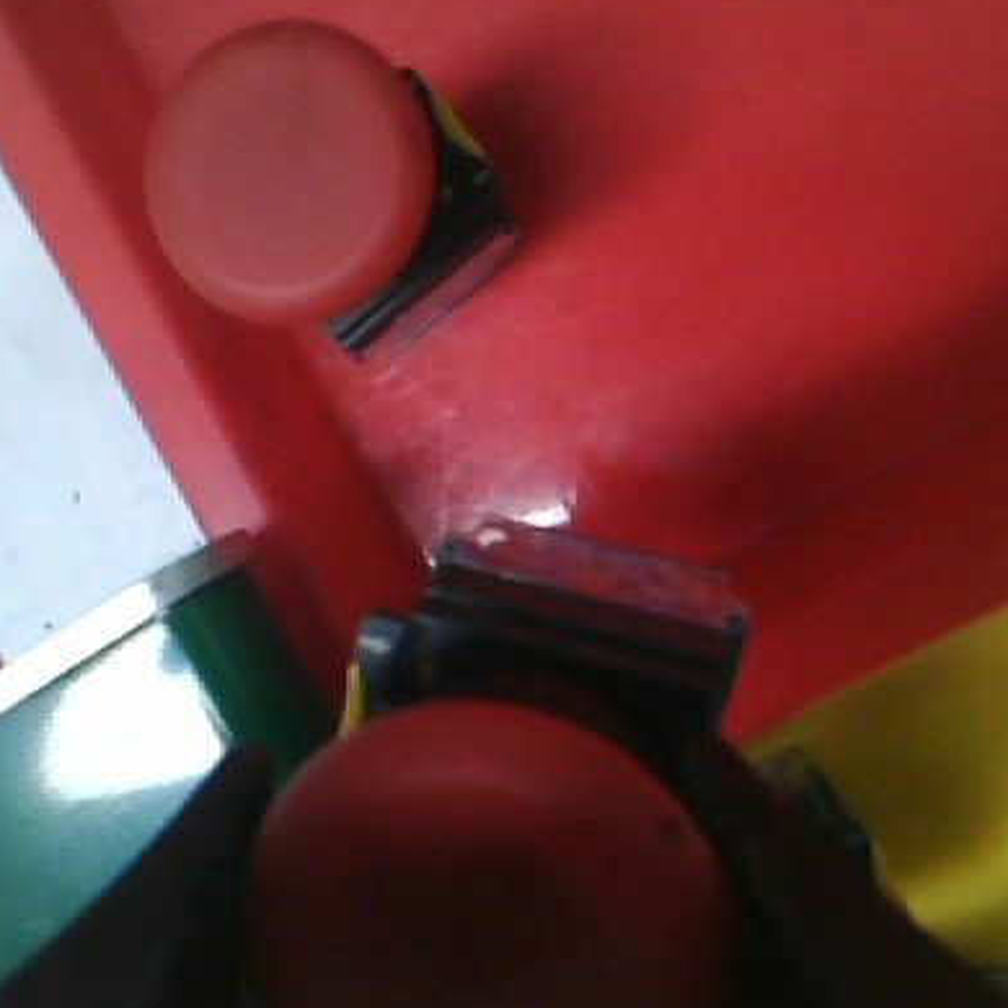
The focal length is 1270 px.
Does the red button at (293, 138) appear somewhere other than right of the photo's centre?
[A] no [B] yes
[B] yes
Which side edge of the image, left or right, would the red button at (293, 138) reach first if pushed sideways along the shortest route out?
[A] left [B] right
[A] left
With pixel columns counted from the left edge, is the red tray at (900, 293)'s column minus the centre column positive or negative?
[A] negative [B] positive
[B] positive
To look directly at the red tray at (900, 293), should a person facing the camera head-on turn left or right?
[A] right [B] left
[B] left
